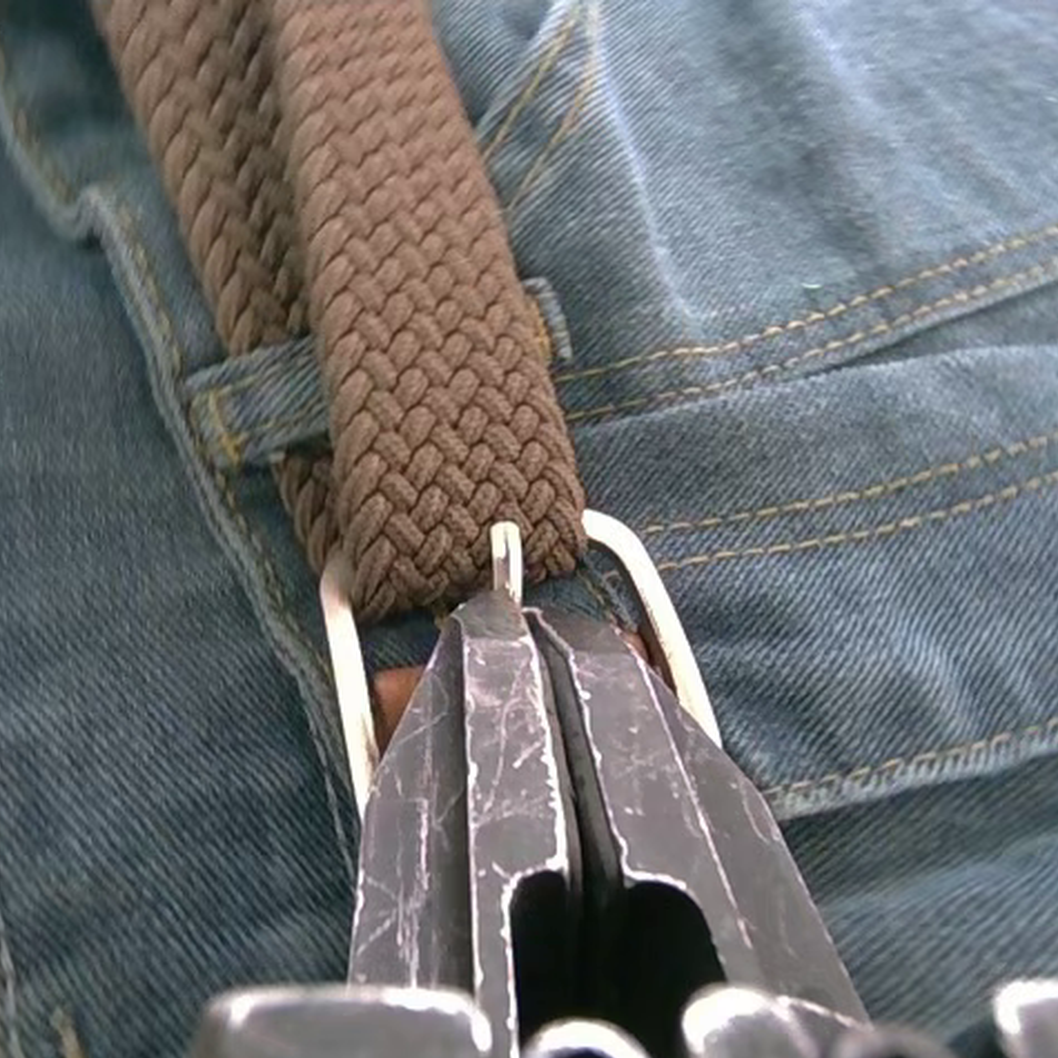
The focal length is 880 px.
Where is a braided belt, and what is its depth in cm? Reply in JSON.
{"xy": [306, 128], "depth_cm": 10.7}
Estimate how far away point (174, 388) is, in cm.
11.4
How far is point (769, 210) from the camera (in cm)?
14.4
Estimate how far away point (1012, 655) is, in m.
0.114
